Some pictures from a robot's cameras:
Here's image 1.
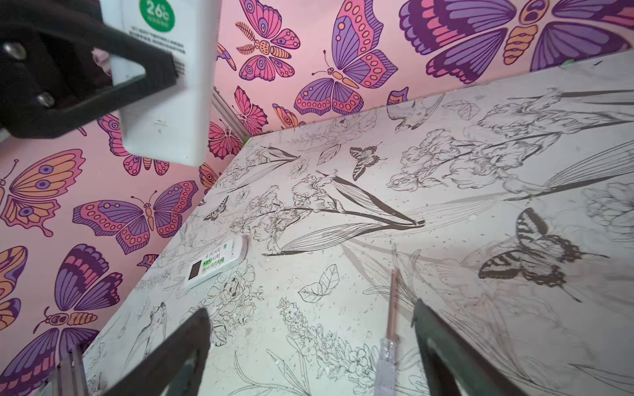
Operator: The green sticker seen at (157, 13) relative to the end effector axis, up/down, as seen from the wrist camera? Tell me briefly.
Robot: Shift 0.113 meters up to line up.
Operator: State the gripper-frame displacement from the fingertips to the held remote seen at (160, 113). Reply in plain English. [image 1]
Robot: 0.093 meters to the left, 0.066 meters up and 0.087 meters forward in the hand's frame.
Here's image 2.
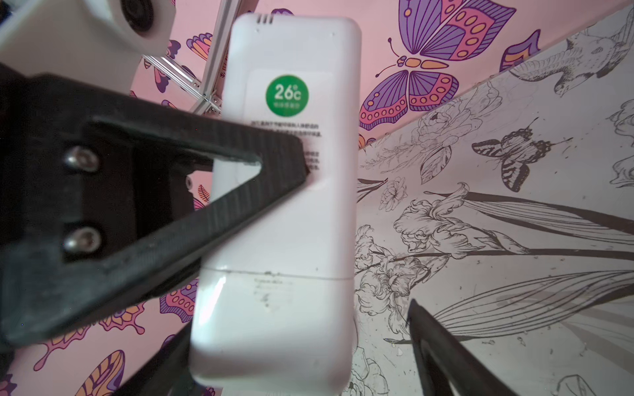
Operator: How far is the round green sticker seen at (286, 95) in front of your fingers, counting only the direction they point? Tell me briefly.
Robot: Still 0.023 meters.
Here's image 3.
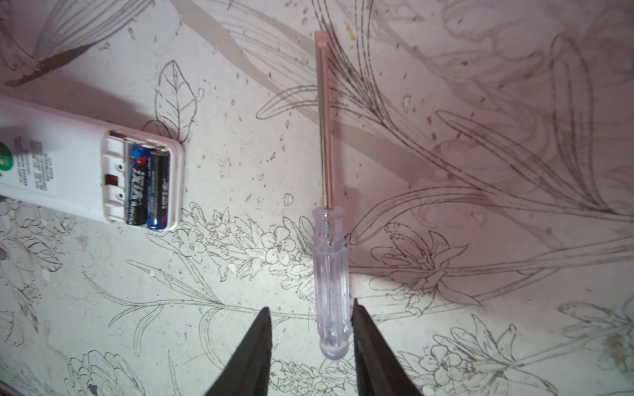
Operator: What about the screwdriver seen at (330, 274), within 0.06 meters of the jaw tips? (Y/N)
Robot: Y
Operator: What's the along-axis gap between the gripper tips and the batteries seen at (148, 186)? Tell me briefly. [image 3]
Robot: About 0.052 meters.
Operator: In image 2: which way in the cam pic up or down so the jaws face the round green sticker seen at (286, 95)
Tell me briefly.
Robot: It's up.
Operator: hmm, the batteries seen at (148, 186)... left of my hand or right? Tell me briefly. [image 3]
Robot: The batteries seen at (148, 186)? left.
